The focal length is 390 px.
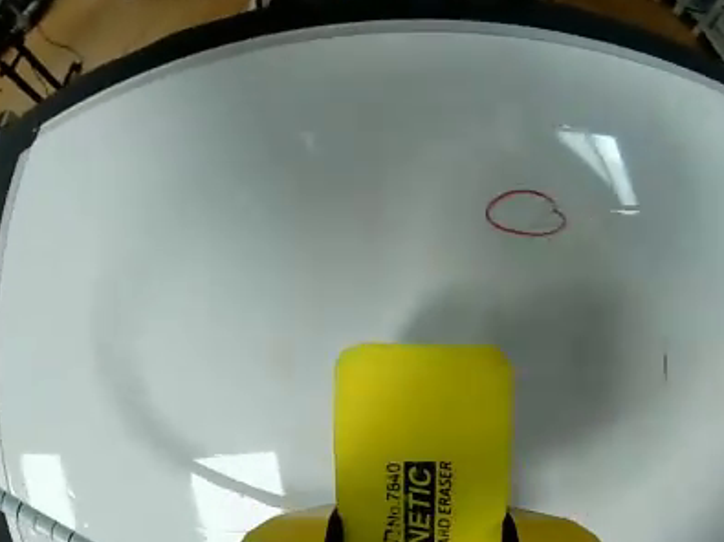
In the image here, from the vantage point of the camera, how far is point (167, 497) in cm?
15.4

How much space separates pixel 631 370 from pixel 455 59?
0.683ft

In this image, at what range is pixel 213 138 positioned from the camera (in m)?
0.207

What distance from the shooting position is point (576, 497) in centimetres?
14.0

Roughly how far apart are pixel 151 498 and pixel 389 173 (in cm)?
20.8

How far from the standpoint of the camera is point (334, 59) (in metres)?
0.218

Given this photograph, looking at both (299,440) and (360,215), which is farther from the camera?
(360,215)

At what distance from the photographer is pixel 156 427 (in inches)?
6.46

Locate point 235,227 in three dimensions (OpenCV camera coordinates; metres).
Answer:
(-0.064, -0.023, 0.189)

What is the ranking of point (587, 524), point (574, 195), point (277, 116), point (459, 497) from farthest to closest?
point (277, 116), point (574, 195), point (587, 524), point (459, 497)

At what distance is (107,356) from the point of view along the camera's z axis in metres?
0.176

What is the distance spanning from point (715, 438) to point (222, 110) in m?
0.355

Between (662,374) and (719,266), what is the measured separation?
0.302 ft

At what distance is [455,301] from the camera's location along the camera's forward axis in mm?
171

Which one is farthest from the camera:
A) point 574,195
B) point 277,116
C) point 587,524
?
point 277,116

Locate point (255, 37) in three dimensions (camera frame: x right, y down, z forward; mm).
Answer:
(-81, -169, 234)

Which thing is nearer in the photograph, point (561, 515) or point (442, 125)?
point (561, 515)

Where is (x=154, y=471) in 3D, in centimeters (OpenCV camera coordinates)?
(-11.1, 9.4, 15.8)

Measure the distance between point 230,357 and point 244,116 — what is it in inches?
5.39

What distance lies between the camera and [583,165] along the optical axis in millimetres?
188

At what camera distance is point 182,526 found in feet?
0.489

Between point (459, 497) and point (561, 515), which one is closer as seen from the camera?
point (459, 497)

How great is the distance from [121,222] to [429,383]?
0.661 feet
